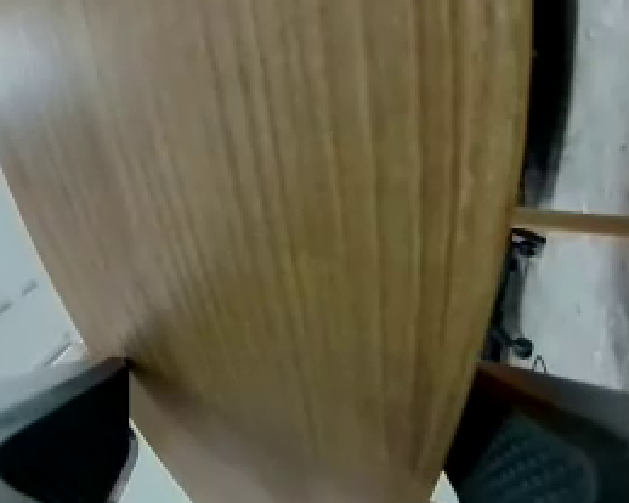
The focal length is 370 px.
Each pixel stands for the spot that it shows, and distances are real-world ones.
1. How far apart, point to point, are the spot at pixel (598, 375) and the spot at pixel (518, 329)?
66.2 centimeters
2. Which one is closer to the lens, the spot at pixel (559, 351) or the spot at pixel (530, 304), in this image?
The spot at pixel (559, 351)
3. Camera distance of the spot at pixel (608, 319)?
69.1 centimeters
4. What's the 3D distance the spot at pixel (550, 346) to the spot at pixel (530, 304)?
27.2 centimeters
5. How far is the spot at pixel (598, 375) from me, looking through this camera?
68.4 centimeters
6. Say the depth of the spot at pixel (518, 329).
132.4 centimeters
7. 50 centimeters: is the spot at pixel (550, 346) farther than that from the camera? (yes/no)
Yes
